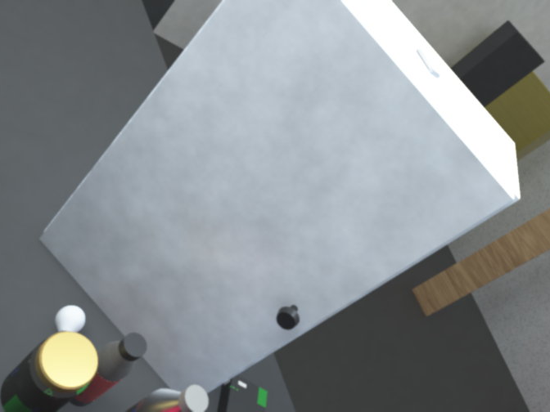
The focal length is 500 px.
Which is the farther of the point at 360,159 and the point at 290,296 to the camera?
the point at 290,296

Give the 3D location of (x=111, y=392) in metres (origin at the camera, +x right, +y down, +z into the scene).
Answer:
(-0.222, 0.254, 0.681)

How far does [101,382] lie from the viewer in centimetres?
59.8

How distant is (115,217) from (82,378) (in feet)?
0.69

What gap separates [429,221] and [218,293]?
28.2 cm

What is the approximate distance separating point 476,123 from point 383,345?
226.7 cm

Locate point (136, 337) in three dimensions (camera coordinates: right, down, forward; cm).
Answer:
(-16.3, 15.4, 58.9)

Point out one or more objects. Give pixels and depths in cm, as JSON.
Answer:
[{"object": "hex key", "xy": [427, 64], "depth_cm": 54.6}, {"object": "bulb", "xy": [69, 319], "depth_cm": 66.3}, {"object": "bottle", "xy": [112, 366], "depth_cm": 58.3}, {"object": "jar", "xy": [51, 374], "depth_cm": 52.7}]

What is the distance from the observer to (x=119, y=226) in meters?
0.67

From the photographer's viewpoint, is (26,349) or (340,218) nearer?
(340,218)

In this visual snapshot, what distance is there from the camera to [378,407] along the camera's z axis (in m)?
2.31

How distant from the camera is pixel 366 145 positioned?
499 mm

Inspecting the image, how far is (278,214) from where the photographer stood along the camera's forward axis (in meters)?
0.57

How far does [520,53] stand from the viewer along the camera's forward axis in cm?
217.5

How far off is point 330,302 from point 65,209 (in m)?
0.39

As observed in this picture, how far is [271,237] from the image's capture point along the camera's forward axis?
0.58m

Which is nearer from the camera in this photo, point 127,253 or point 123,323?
point 127,253

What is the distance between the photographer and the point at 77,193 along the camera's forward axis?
2.217 feet
